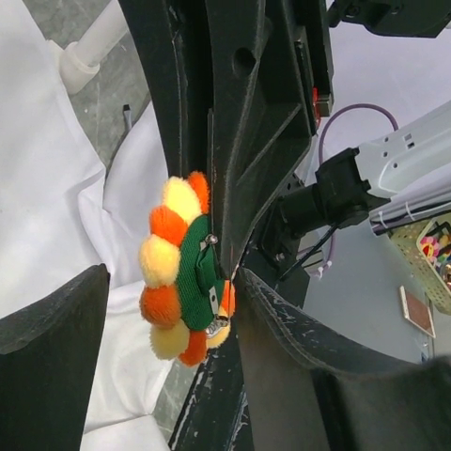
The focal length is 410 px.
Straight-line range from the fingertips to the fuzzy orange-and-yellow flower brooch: 1.5cm.
